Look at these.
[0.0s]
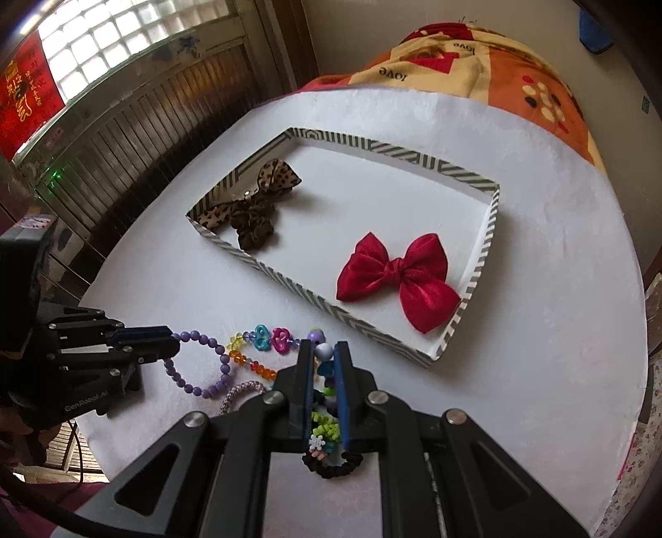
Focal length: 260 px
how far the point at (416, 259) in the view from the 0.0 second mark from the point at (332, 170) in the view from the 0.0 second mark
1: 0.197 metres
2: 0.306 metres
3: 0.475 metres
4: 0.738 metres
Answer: 1: 0.197 metres
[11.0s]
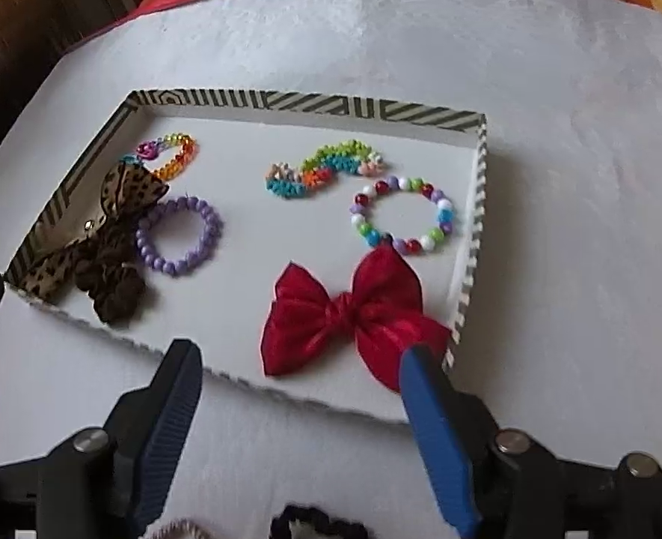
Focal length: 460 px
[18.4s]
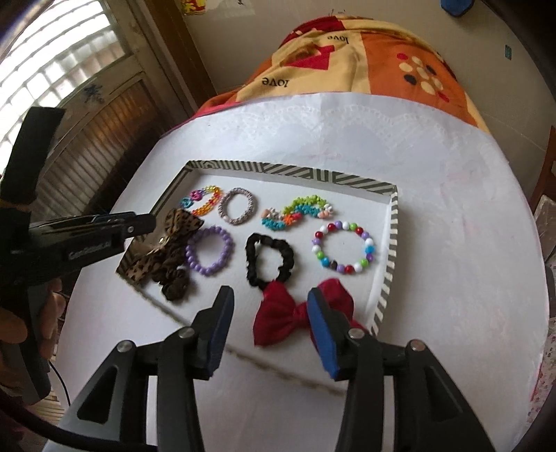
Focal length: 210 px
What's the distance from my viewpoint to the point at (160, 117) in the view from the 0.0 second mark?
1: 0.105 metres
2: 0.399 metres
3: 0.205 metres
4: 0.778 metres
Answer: 2: 0.399 metres
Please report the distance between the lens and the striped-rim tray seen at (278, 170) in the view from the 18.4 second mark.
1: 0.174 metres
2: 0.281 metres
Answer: 2: 0.281 metres
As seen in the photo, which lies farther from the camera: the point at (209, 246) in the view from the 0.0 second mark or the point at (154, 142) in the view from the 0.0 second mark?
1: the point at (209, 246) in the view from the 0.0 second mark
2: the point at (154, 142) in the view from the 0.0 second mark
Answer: 2: the point at (154, 142) in the view from the 0.0 second mark
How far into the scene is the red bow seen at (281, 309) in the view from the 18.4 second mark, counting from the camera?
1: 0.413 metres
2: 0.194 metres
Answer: 2: 0.194 metres
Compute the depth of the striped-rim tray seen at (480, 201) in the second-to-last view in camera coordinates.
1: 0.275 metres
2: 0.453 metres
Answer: 1: 0.275 metres
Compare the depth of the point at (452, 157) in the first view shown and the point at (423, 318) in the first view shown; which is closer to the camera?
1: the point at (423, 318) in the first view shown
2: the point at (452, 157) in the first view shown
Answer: 1: the point at (423, 318) in the first view shown
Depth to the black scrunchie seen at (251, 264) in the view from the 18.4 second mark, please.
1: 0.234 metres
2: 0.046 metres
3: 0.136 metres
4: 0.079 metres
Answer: 1: 0.234 metres
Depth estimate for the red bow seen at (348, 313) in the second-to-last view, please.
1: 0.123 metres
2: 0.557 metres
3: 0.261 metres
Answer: 3: 0.261 metres
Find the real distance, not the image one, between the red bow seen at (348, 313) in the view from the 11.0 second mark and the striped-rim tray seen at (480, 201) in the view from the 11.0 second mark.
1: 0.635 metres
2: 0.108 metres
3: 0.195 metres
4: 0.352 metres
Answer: 2: 0.108 metres
